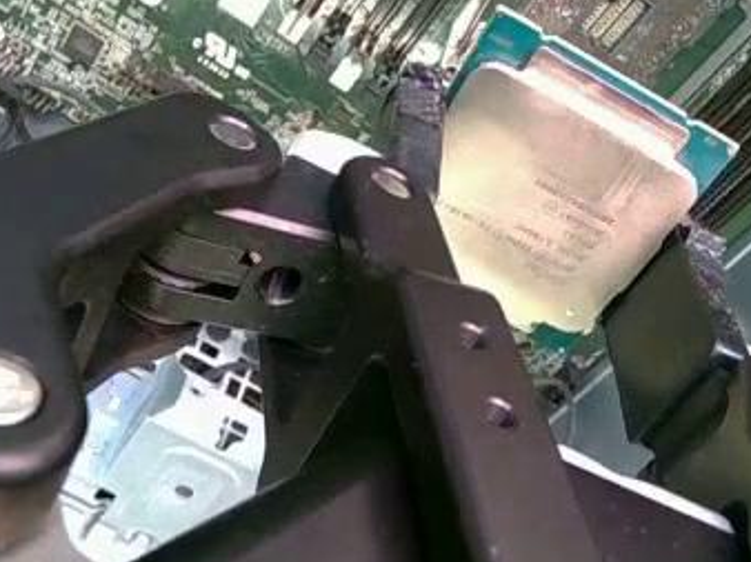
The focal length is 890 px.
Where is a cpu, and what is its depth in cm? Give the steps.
Location: (565, 178)
Opposite edges: (442, 119), (655, 253)
Span in the image = √((655 − 442)² + (253 − 119)²) = 252 px
Real span ≈ 4.3 cm
Depth = focal length × real span ÷ span in the image = 890 × 4.3 ÷ 252 = 15.2 cm
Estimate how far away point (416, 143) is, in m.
0.128
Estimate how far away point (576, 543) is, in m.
0.069
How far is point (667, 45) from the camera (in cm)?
27.8
